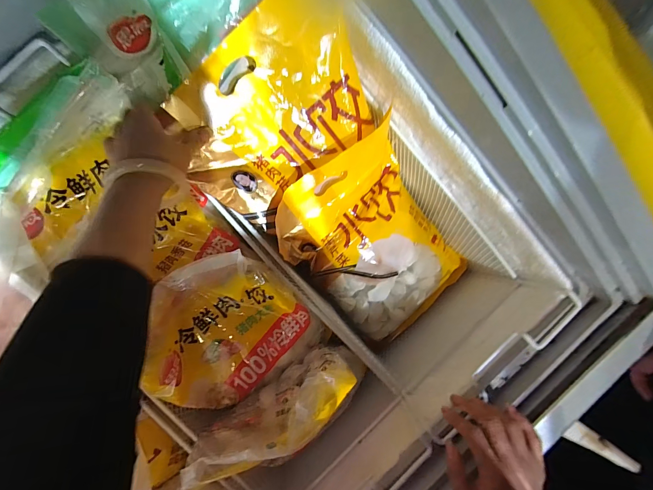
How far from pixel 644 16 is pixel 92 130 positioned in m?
0.762

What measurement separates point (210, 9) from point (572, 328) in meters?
0.610

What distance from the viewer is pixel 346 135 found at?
438 mm

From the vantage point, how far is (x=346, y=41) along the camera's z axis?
1.293ft

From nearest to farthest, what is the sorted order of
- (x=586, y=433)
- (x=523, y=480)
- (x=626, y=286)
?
(x=523, y=480) < (x=626, y=286) < (x=586, y=433)

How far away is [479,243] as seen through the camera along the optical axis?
1.670ft

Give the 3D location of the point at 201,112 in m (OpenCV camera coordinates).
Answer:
(-0.155, -0.164, 0.377)

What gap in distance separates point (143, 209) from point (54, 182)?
0.720ft

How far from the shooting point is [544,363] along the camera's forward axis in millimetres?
393

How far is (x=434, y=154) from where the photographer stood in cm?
45.7

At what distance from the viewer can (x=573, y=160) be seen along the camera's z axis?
32.8cm

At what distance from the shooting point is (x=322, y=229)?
0.487m

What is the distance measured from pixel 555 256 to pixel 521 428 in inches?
8.71

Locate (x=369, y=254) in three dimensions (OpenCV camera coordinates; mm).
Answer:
(71, 15, 497)

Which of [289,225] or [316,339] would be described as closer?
[289,225]

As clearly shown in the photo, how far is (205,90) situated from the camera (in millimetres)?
369

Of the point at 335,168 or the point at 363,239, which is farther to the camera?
the point at 363,239

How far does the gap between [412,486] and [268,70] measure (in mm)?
558

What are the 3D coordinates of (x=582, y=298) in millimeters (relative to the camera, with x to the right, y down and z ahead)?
(344, 71, 409)

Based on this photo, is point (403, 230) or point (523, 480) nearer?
point (523, 480)

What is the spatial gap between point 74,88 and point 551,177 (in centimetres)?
53.4

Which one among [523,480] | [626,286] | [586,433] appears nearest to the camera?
[523,480]

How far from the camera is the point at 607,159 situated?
0.319 m
